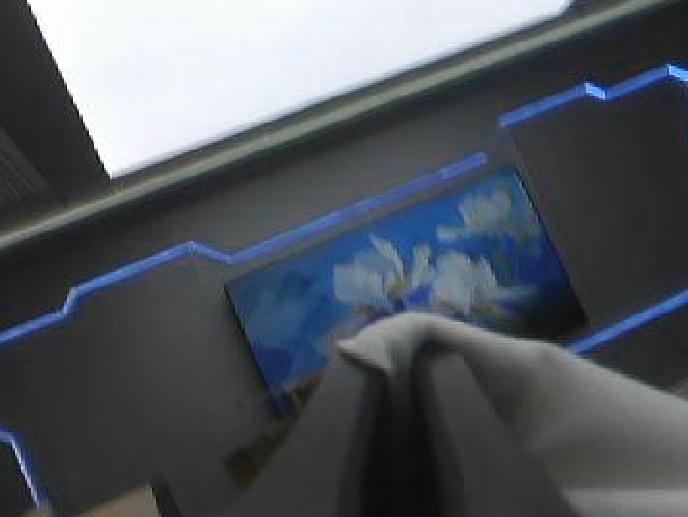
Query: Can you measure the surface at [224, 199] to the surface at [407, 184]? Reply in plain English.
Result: The segment joining the surface at [224, 199] and the surface at [407, 184] has a length of 1101 millimeters.
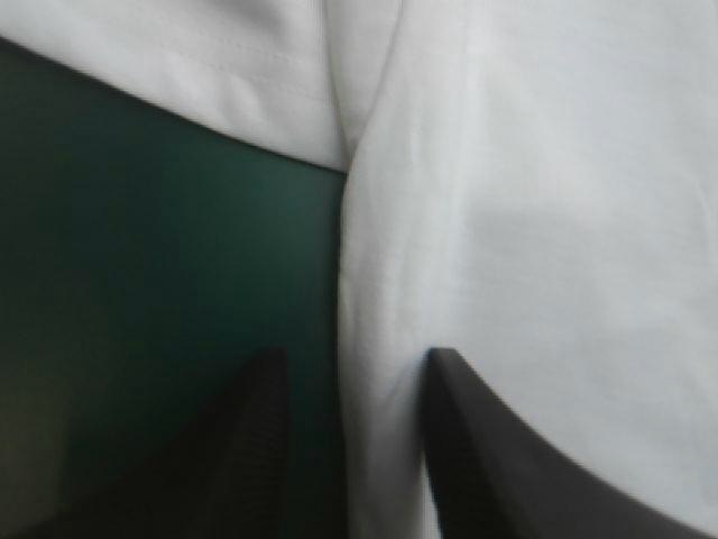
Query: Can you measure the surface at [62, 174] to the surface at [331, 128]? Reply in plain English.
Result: The segment joining the surface at [62, 174] and the surface at [331, 128] has a length of 58 millimeters.
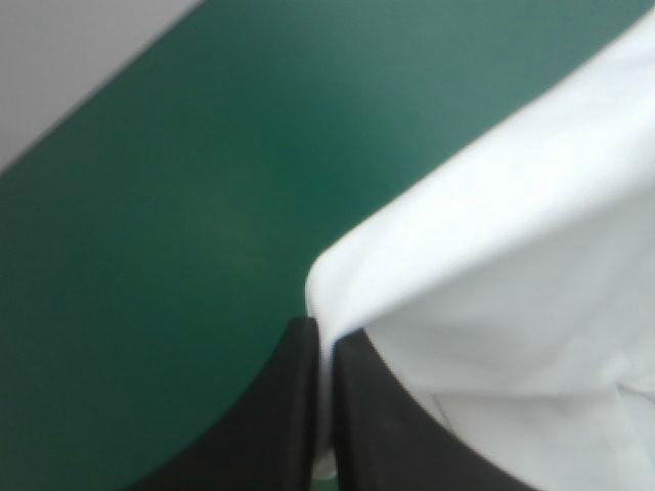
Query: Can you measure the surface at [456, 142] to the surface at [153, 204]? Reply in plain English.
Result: The segment joining the surface at [456, 142] and the surface at [153, 204] has a length of 213 millimeters.
